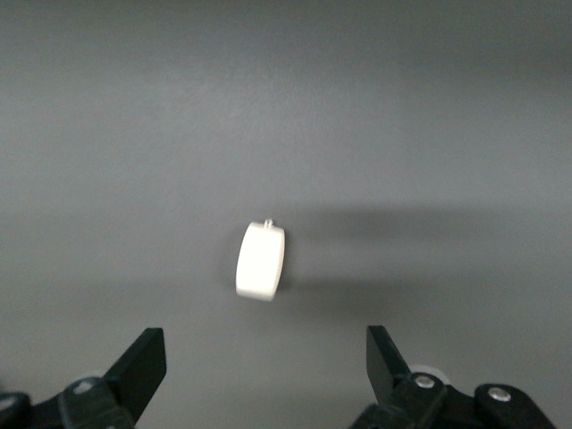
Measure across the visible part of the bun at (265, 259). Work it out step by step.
Actual span ≈ 4.0 cm
Endpoints: (237, 254), (283, 263)
Span in the image = √((283 − 237)² + (263 − 254)²) = 47 px
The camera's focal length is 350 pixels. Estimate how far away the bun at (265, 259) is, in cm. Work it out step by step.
Distance from the camera = focal length × actual span ÷ span in the image = 350 × 4.0 ÷ 47 = 29.8 cm
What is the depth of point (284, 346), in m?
0.341
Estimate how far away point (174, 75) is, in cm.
30.4
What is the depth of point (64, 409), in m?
0.097
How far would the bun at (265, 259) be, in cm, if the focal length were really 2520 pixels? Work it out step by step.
Distance from the camera = focal length × actual span ÷ span in the image = 2520 × 4.0 ÷ 47 = 214.5 cm
